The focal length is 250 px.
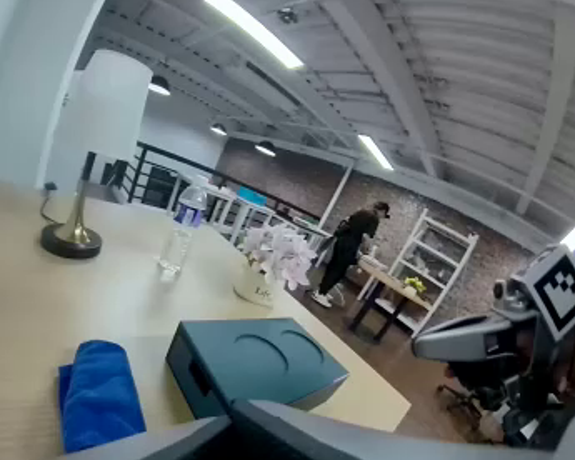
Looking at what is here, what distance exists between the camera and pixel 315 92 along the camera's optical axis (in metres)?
4.40

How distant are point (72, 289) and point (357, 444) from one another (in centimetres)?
44.4

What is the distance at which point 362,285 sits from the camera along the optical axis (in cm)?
492.2

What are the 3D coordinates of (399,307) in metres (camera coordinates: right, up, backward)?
(1.438, -0.924, -3.067)

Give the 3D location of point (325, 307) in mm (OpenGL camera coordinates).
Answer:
(531, -1006, -3272)

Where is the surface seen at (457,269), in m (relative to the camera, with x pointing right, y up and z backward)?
(3.046, -0.580, -4.237)

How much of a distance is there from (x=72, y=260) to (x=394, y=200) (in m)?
5.67

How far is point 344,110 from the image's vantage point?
15.063 ft

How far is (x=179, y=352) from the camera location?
0.27 metres

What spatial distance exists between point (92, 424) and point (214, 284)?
476 millimetres

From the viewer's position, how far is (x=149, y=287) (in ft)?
1.42

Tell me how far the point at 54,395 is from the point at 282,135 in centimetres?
717.8

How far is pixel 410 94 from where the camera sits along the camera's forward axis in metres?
2.88

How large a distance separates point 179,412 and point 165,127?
656.7 centimetres

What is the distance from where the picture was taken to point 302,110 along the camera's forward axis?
209.18 inches

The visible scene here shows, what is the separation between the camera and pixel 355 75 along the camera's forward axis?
3337 millimetres

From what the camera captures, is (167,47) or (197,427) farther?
(167,47)

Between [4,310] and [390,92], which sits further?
[390,92]

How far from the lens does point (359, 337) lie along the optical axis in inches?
113.43

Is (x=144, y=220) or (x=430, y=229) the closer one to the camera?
(x=144, y=220)

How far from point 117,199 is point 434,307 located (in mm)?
5693

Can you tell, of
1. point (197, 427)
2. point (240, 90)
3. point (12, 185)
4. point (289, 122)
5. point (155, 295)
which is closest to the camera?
point (197, 427)

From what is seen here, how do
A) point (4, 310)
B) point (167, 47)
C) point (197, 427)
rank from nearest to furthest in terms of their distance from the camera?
point (197, 427) → point (4, 310) → point (167, 47)
